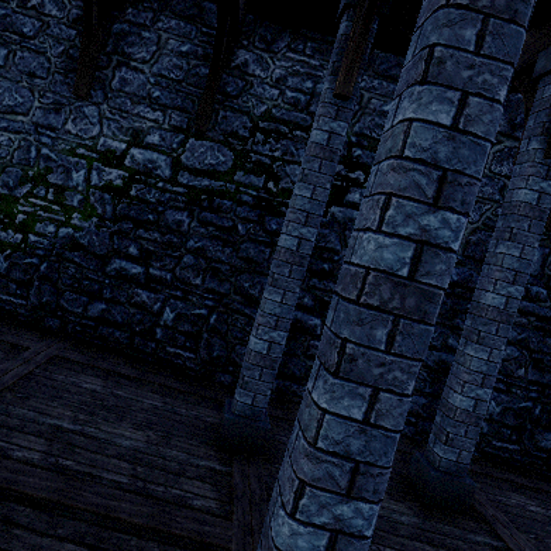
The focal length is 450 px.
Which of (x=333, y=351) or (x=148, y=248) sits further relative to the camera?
(x=148, y=248)

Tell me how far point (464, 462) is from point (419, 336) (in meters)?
4.39

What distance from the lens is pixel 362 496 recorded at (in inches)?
75.5

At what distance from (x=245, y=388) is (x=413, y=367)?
3541 millimetres

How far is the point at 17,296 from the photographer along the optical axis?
286 inches

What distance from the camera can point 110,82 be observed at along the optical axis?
718cm

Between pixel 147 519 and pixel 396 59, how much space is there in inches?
295

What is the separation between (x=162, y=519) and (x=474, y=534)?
344 centimetres

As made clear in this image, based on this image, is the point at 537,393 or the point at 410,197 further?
the point at 537,393

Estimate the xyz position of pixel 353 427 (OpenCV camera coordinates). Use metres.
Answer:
(0.30, 0.61, 1.89)

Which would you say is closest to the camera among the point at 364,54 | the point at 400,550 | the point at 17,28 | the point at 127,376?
the point at 400,550

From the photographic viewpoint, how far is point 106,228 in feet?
24.2

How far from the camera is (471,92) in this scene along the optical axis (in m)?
1.82

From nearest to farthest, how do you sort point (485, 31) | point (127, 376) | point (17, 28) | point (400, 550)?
point (485, 31) → point (400, 550) → point (127, 376) → point (17, 28)

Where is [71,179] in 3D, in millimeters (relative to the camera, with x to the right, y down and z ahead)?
(-3465, -1623, 7254)

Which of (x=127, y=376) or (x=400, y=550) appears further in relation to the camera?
(x=127, y=376)

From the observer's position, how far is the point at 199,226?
24.3ft

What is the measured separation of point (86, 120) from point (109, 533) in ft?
20.5

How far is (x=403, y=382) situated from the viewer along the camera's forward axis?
1.90m

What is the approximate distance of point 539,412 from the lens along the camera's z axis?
7741mm

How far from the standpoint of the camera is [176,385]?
655 centimetres

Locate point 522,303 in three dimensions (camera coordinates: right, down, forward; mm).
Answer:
(3903, 431, 7665)

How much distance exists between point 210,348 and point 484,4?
611 centimetres
